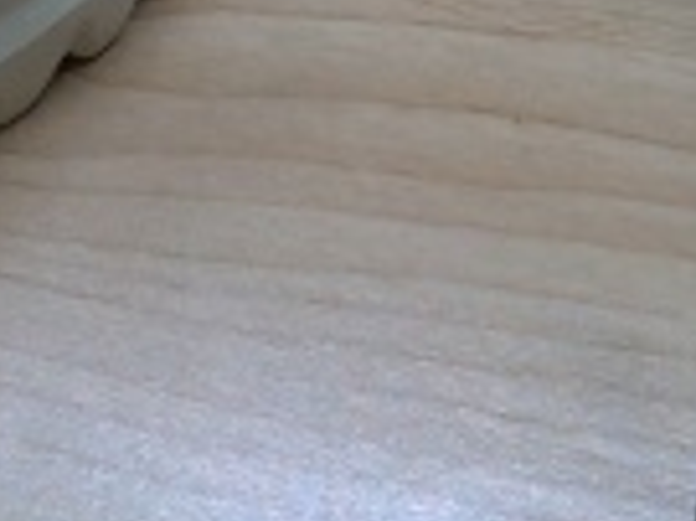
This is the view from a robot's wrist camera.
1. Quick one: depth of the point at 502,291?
13.5 centimeters.
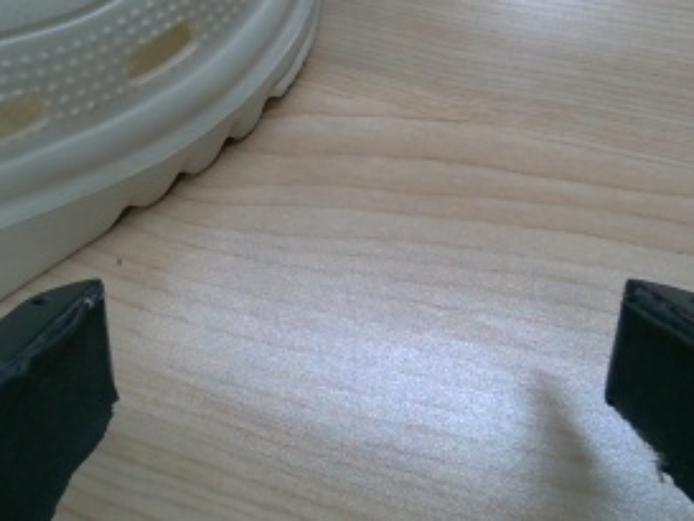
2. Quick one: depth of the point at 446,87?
15.5 centimeters.
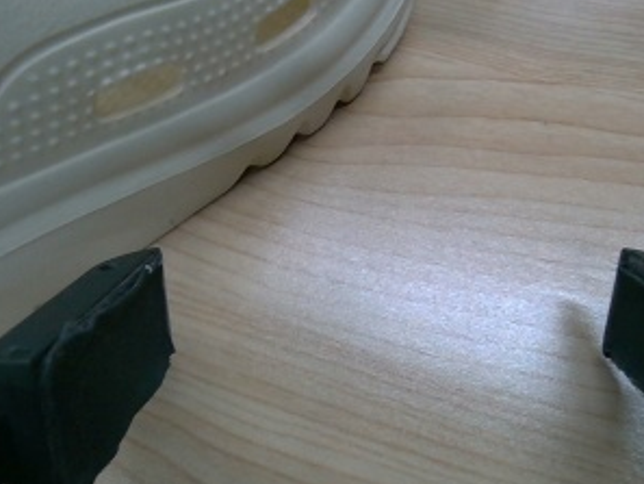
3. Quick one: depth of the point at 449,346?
10.5 centimeters.
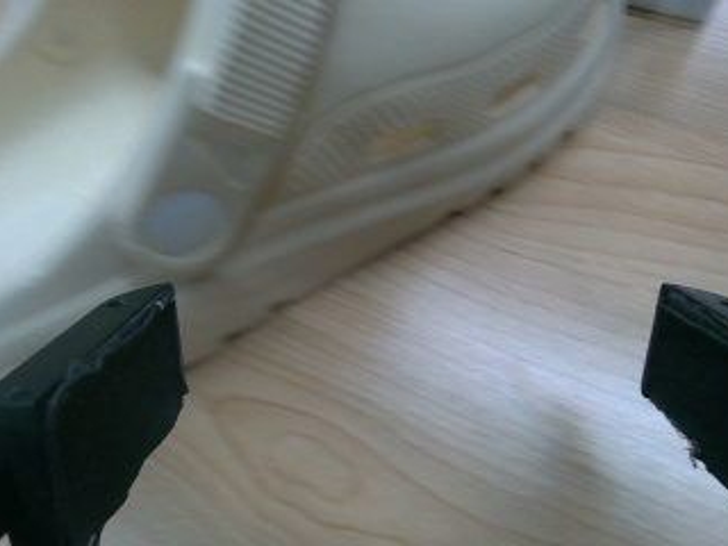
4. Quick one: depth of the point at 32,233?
17.4 centimeters.
